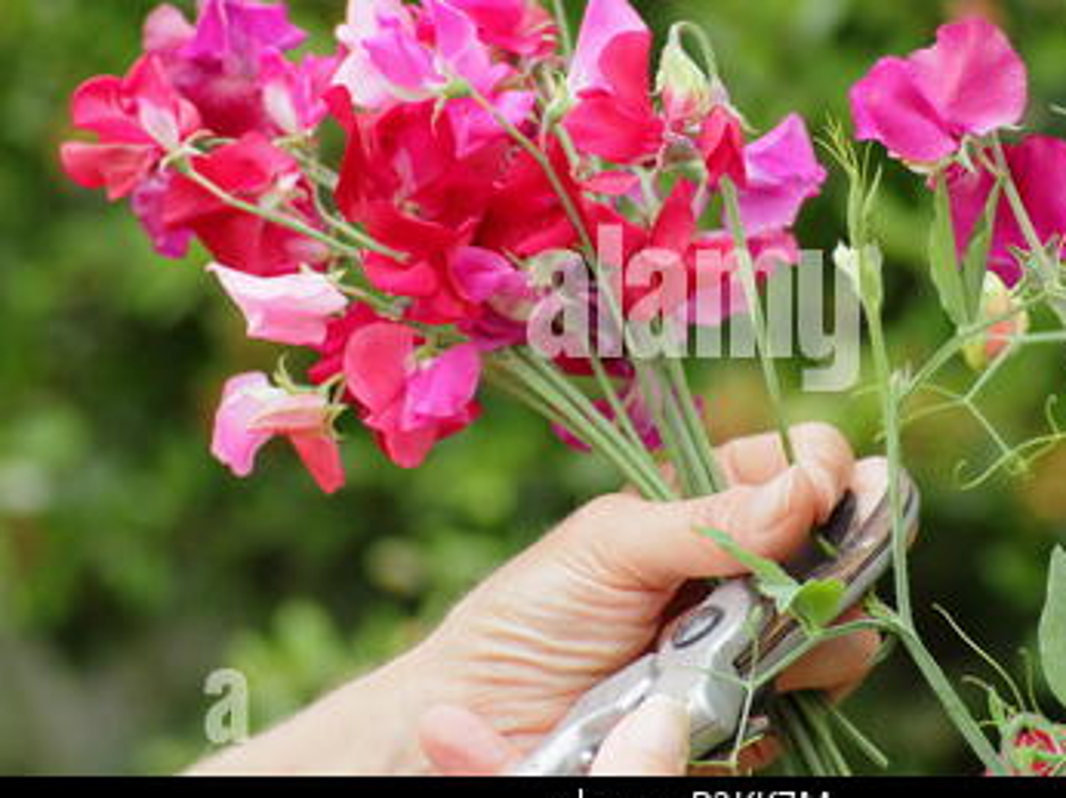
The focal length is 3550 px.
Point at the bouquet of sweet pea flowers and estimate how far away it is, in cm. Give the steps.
Position in the image: (451, 198)
Opposite edges: (75, 118), (790, 260)
Apparent size = √((790 - 75)² + (260 - 118)²) = 729 px
Actual size ≈ 19.8 cm
Depth = focal length · actual size / apparent size = 3550 · 19.8 / 729 = 96.4 cm
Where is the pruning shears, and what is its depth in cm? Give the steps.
Position in the image: (734, 639)
Opposite edges: (519, 774), (916, 500)
Apparent size = √((916 - 519)² + (774 - 500)²) = 482 px
Actual size ≈ 13.1 cm
Depth = focal length · actual size / apparent size = 3550 · 13.1 / 482 = 96.5 cm
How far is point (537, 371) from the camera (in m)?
0.987
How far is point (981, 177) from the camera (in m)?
0.918
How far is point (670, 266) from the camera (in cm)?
94.2
